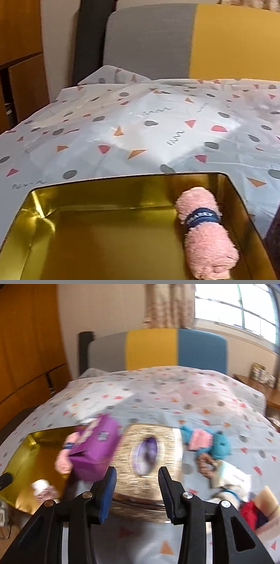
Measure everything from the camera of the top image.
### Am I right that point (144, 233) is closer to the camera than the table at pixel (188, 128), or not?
Yep.

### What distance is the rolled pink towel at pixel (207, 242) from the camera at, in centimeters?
24.5 centimeters.

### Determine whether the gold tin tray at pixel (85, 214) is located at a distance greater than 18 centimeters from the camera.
Yep.

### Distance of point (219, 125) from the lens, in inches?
23.7 inches.

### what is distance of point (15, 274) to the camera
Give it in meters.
0.257 meters.

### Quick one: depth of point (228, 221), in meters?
0.308 meters.

